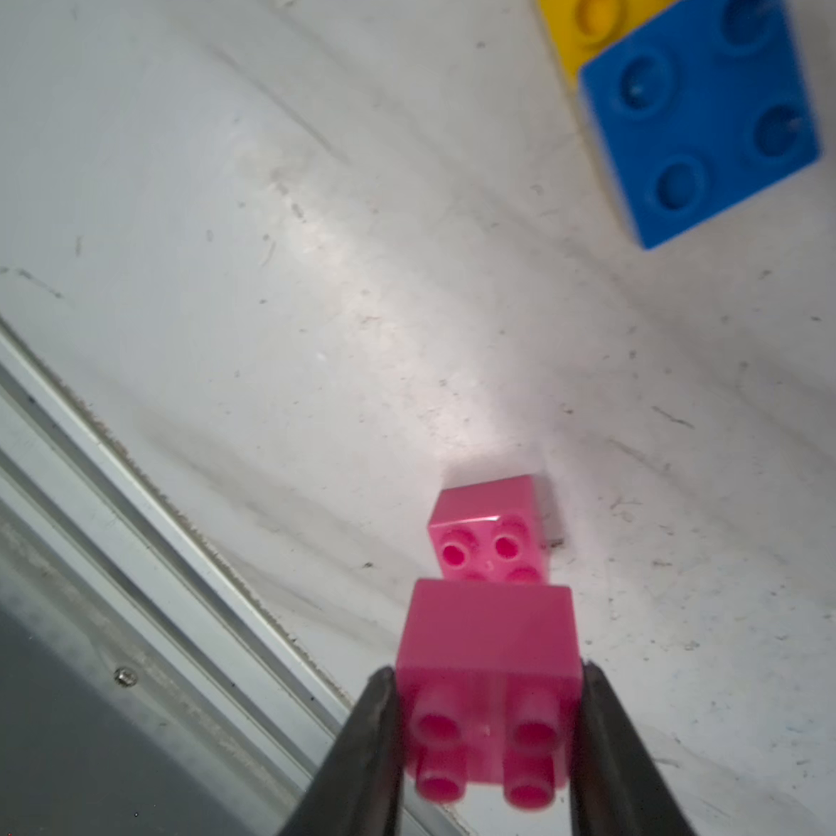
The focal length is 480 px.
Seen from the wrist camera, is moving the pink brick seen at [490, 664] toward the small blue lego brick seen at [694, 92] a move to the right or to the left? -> right
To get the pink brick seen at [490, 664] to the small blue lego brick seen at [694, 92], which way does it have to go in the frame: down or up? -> up
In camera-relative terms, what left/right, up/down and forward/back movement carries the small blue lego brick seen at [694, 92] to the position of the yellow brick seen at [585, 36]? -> left: 1.6 centimeters, up: 1.7 centimeters, forward: 1.1 centimeters
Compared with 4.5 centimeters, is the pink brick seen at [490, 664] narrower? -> yes
